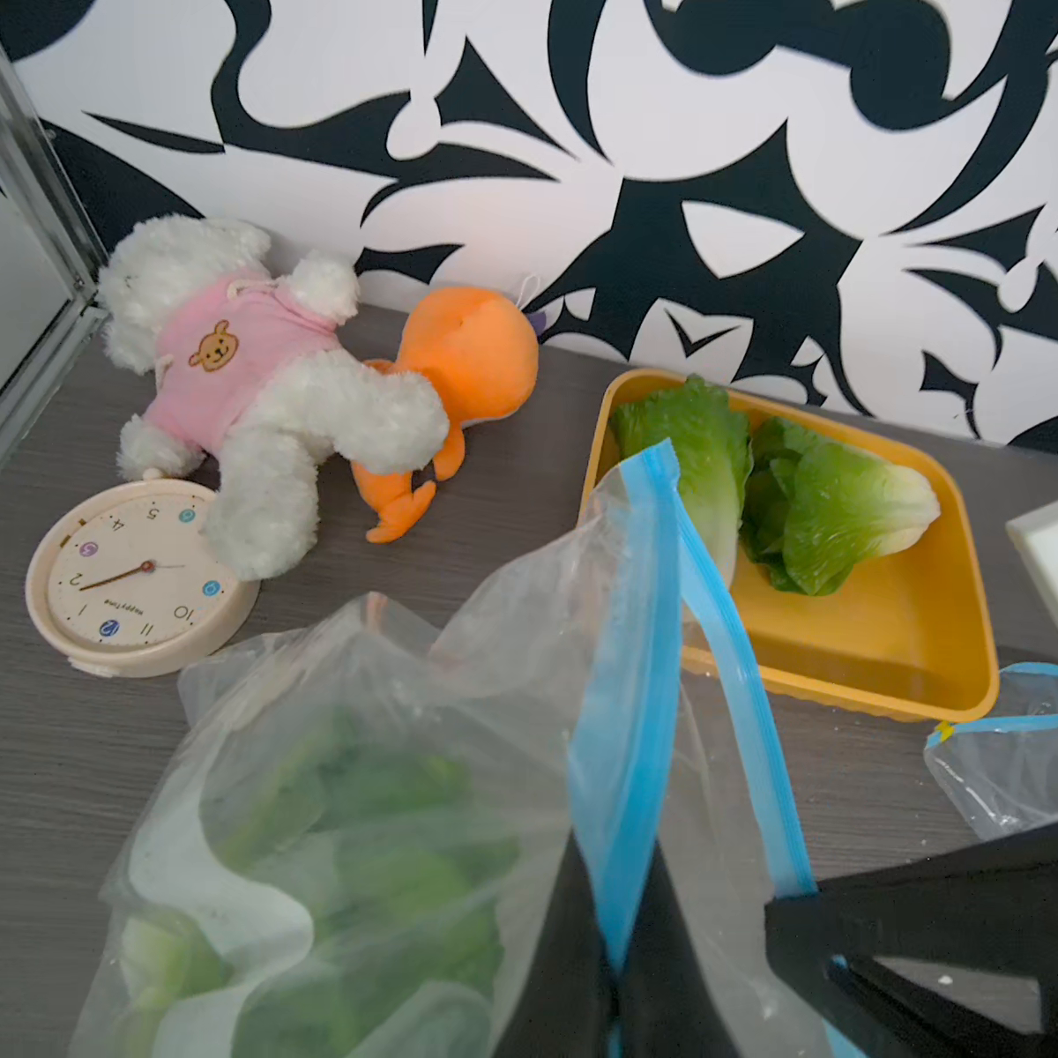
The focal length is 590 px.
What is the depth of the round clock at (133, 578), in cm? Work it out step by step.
Real span ≈ 12.8 cm
Opposite edges: (94, 495), (176, 669)
Span in pixels = √((176 - 94)² + (669 - 495)²) = 192 px
Depth = focal length · real span / span in pixels = 590 · 12.8 / 192 = 39.3 cm
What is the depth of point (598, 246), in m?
0.545
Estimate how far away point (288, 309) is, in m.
0.444
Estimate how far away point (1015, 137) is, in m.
0.471
